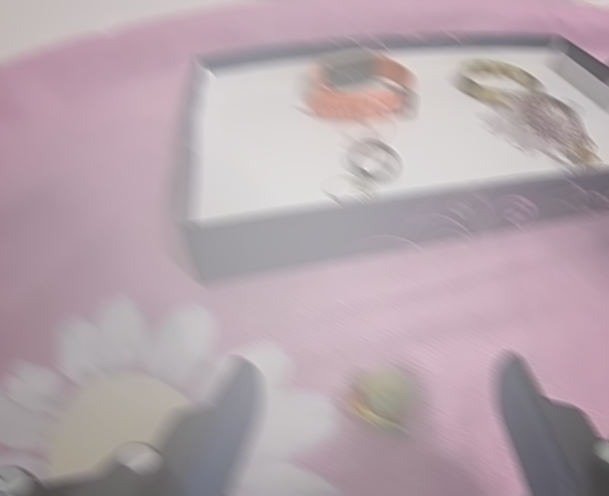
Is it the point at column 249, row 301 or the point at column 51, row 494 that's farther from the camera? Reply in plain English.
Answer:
That's the point at column 249, row 301.
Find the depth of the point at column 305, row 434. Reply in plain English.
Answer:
Roughly 142 millimetres from the viewpoint.
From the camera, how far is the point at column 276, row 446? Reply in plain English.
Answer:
Looks like 139 millimetres.
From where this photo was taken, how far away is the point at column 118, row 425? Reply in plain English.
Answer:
It's roughly 146 millimetres from the lens.
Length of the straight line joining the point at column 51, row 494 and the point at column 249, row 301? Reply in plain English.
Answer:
Looks like 120 millimetres.
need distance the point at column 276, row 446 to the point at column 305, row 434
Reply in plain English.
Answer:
It comes to 10 millimetres.
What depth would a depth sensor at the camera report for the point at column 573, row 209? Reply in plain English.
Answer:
Somewhere near 199 millimetres.
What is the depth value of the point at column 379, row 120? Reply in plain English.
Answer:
About 276 millimetres from the camera.
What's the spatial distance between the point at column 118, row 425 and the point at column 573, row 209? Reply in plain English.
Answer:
Around 218 millimetres.
